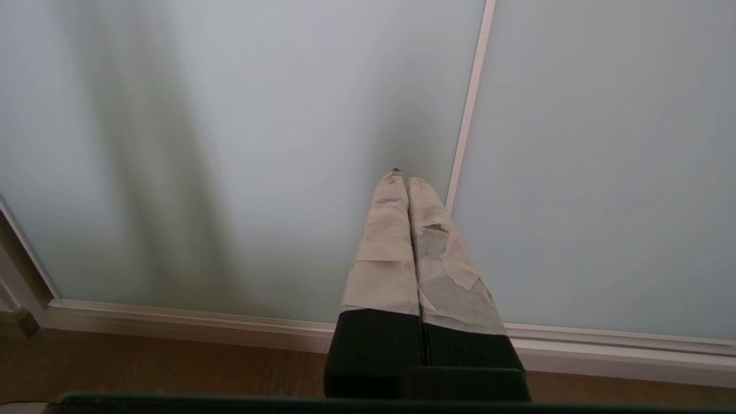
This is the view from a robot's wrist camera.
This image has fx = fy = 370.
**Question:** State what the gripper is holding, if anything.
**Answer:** The gripper isn't holding anything; its fingers are closed together and empty.

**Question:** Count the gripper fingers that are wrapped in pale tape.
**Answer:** Two fingers

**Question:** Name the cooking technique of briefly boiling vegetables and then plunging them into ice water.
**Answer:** Blanching

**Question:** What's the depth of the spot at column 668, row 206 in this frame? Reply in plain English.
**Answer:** Measured from the camera, the spot at column 668, row 206 is 553 mm away.

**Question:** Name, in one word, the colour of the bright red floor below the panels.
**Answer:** Brown

